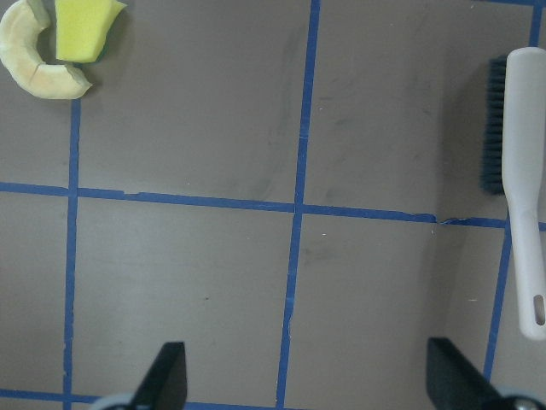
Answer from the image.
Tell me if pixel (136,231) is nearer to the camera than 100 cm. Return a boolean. True
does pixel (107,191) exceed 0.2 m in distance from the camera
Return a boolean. True
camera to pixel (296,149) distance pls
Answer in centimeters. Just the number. 42.7
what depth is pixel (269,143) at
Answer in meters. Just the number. 0.426
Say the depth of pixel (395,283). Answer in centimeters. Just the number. 44.6
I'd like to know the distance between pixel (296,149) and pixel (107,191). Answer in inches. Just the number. 8.3
